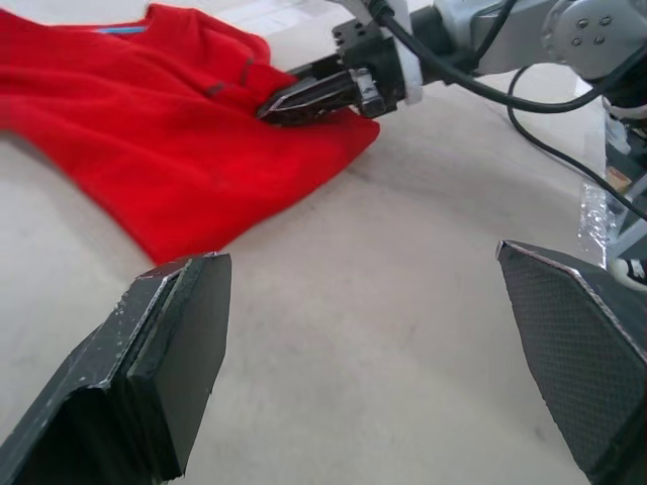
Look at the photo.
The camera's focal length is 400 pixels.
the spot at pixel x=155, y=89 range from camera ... 28.5 centimetres
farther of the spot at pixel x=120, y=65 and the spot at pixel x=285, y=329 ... The spot at pixel x=120, y=65
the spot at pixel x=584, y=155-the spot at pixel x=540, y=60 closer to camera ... The spot at pixel x=540, y=60
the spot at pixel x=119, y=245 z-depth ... 20.9 centimetres
